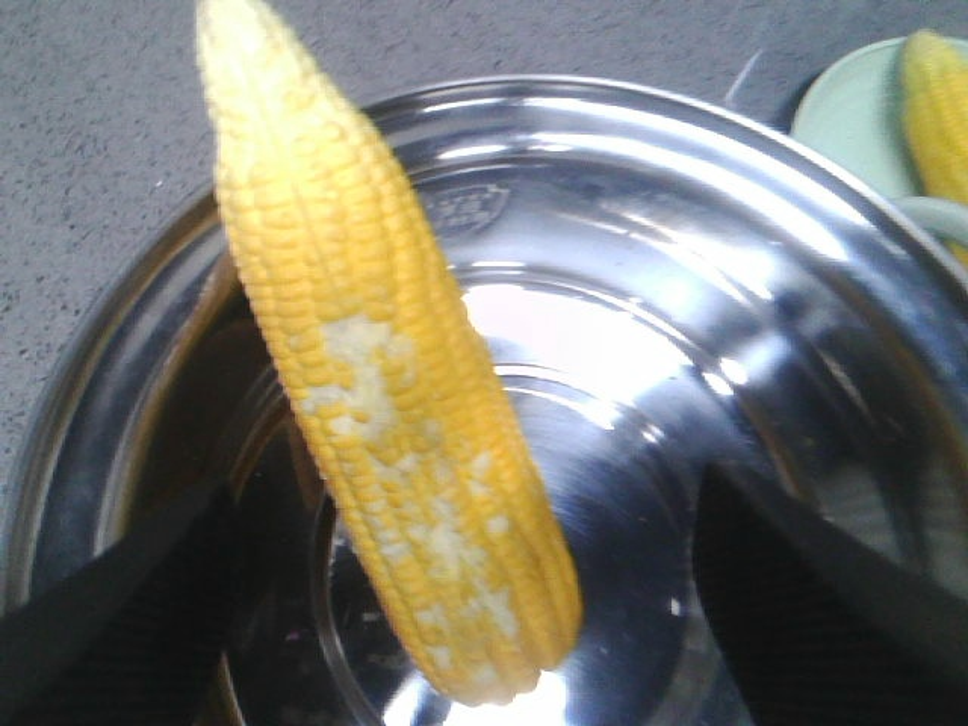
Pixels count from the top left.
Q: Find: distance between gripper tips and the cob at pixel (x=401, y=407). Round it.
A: roughly 0.05 metres
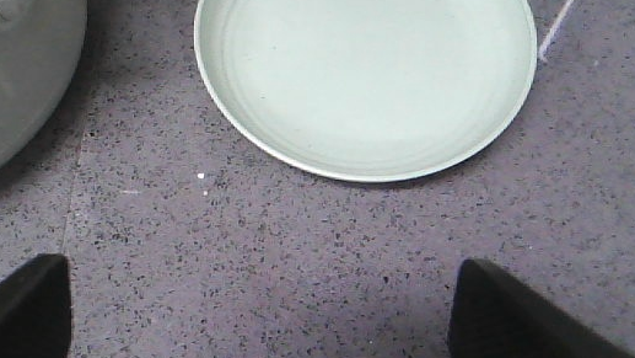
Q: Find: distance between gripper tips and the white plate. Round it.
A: roughly 0.28 metres
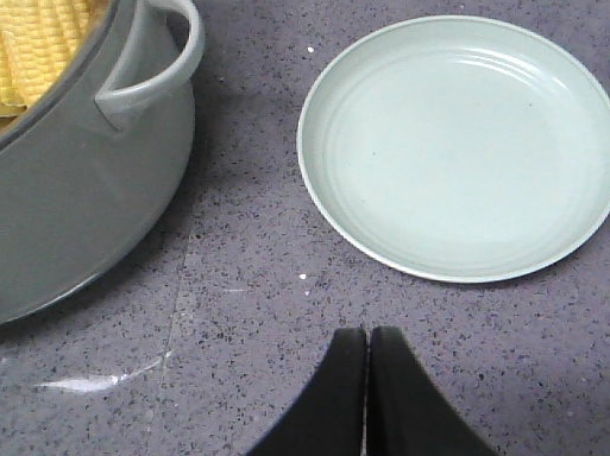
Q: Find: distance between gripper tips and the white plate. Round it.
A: roughly 0.28 metres
